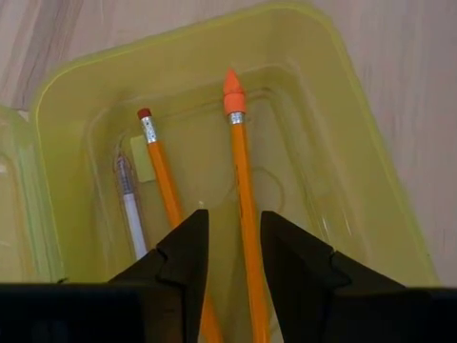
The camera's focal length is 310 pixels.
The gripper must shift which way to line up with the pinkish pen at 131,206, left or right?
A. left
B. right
A.
